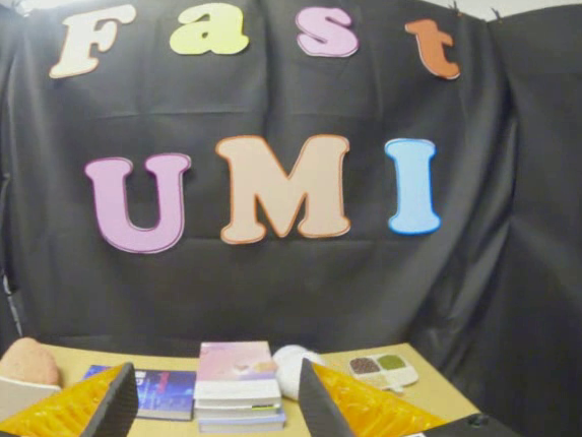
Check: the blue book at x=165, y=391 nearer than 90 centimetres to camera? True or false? True
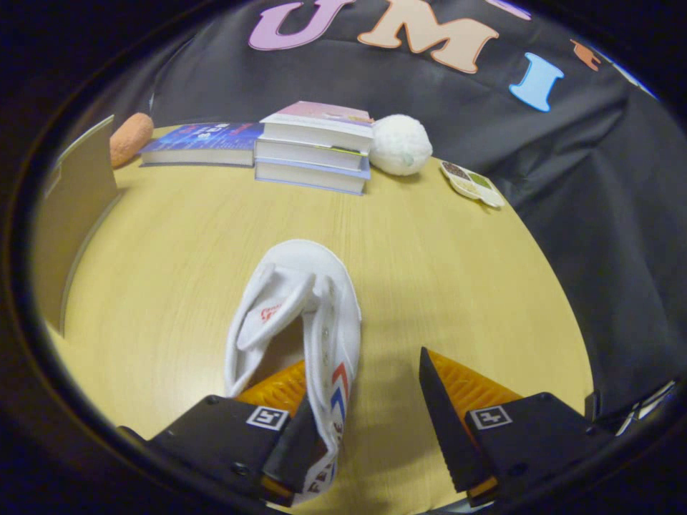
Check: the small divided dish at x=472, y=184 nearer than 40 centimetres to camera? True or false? False
